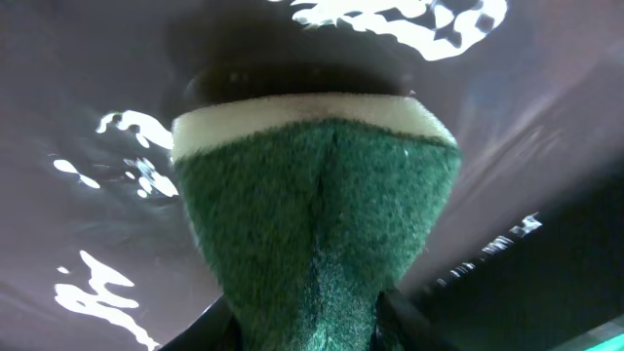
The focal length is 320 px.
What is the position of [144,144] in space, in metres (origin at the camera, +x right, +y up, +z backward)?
(-0.045, 0.008, -0.084)

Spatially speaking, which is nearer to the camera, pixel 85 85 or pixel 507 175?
pixel 85 85

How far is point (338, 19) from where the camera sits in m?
0.072

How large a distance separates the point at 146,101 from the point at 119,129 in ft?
0.037

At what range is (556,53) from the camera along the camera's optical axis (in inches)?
3.25

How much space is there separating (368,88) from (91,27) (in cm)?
6.4

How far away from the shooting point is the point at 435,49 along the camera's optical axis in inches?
3.08

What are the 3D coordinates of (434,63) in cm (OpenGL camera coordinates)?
(3.1, 2.9, -8.0)

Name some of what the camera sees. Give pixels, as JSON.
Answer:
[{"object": "green sponge", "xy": [312, 224]}]

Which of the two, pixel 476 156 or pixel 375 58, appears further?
pixel 476 156

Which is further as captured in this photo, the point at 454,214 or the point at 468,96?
the point at 454,214

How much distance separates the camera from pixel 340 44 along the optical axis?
7.5cm

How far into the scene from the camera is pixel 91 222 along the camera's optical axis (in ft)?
0.319

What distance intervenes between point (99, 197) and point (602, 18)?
143 millimetres

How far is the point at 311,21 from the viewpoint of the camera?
7.1cm

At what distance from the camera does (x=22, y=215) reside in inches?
3.66

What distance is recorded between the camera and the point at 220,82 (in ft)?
0.253

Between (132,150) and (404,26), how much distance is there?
76 millimetres
